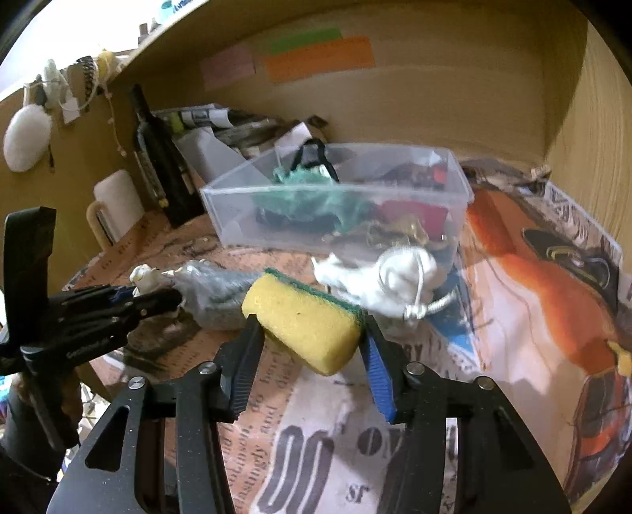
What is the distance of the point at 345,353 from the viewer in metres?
0.10

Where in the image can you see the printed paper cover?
(534,301)

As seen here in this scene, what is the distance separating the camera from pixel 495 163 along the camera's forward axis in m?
0.33

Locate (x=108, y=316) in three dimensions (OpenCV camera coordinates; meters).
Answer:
(-0.141, 0.040, 0.119)

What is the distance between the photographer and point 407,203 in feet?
0.55

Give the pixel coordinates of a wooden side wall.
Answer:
(586, 118)

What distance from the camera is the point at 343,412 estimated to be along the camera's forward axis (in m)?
0.11

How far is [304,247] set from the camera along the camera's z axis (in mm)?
240

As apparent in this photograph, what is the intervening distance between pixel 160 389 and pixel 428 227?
19.2cm

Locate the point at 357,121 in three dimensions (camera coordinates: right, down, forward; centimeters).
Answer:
(7.8, -24.7, 39.6)

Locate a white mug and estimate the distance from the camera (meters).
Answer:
(114, 205), 0.320 meters

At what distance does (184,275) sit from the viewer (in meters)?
0.16

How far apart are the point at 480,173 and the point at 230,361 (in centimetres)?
47.2

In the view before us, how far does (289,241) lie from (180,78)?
0.57 meters

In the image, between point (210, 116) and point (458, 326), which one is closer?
point (458, 326)

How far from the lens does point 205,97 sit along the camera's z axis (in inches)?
17.78

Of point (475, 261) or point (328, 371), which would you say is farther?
point (475, 261)

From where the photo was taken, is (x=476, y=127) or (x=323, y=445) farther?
(x=476, y=127)

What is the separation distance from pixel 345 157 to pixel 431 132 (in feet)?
0.61

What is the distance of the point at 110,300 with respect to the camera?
0.514ft

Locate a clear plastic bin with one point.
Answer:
(340, 201)
